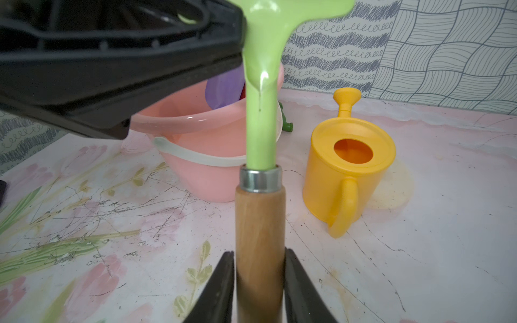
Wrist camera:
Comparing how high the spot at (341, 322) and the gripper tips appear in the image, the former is lower.
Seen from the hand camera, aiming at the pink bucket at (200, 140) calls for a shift up.
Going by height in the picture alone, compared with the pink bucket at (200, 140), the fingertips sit lower.
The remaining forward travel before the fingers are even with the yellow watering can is 14.5 cm.
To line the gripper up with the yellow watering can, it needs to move 12.0 cm right.
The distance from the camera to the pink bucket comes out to 19.0 cm.
